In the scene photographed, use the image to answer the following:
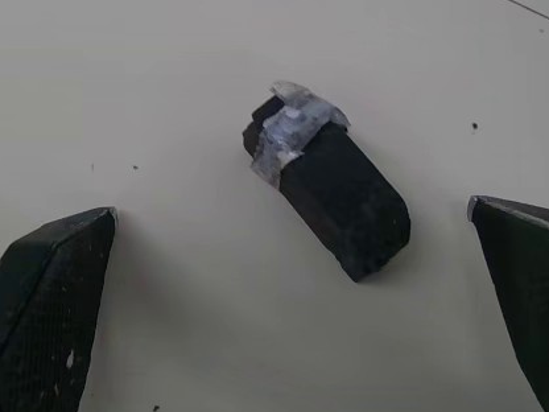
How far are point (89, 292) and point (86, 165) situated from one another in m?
0.036

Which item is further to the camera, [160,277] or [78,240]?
[160,277]

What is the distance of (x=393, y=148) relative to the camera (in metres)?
0.123

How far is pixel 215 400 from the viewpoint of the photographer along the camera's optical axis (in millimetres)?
98

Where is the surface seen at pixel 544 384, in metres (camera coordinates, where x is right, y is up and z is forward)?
(0.041, -0.027, 0.083)

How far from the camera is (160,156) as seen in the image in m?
0.114

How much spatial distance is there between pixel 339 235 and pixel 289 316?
20mm

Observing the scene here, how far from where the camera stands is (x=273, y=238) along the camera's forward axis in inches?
4.42

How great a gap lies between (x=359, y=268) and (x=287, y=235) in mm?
18

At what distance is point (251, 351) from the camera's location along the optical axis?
10.3 centimetres

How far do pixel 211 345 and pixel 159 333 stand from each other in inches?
0.41

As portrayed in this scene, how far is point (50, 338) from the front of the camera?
0.070 meters

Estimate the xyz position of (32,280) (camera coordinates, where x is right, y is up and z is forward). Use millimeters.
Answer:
(-32, -10, 67)

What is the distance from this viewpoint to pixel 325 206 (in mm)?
100

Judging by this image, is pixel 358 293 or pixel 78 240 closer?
pixel 78 240

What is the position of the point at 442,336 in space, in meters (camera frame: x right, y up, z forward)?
(0.034, -0.026, 0.108)

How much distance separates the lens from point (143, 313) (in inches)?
3.98

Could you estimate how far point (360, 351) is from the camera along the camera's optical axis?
0.106 meters

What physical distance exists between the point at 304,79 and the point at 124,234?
5.7 centimetres
